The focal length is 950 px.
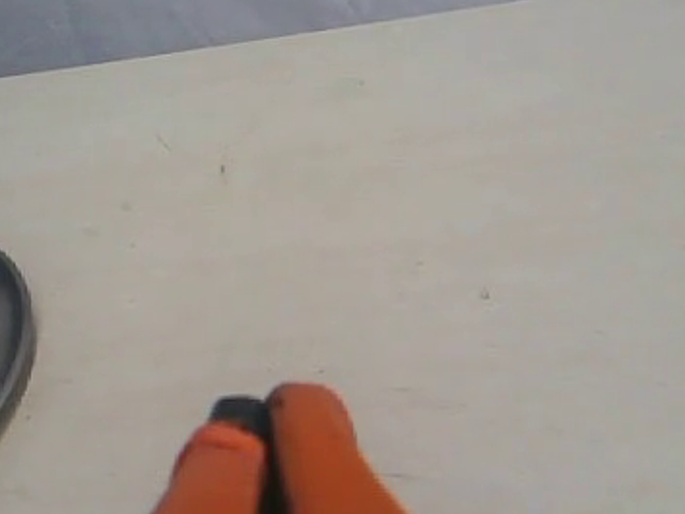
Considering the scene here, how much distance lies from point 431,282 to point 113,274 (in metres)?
0.16

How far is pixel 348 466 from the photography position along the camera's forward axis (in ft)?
0.33

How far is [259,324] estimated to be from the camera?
42.2cm

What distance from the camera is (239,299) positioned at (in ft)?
1.44

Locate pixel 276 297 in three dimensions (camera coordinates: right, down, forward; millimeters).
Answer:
(-30, 19, 435)

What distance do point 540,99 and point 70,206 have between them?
270 millimetres

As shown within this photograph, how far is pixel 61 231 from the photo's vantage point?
0.51 meters

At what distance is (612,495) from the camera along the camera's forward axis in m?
0.33

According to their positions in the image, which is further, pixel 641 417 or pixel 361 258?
pixel 361 258

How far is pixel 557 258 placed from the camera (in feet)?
1.41

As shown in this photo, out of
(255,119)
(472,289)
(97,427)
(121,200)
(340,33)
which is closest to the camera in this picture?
(97,427)

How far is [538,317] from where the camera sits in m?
0.40

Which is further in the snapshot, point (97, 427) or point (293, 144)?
point (293, 144)

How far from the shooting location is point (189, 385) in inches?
15.64

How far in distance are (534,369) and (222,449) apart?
0.960ft

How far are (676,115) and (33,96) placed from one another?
41.6 centimetres

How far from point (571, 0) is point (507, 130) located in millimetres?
170

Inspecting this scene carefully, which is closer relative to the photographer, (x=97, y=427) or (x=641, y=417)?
(x=641, y=417)

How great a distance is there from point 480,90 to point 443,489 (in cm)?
29.2

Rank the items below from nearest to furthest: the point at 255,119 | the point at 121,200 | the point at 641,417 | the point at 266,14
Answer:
1. the point at 641,417
2. the point at 121,200
3. the point at 255,119
4. the point at 266,14

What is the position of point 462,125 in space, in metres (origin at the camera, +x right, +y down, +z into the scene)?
(0.067, -0.074, 0.536)

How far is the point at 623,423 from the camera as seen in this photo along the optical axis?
1.157 feet

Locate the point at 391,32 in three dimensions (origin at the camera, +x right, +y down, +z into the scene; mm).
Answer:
(33, -153, 649)
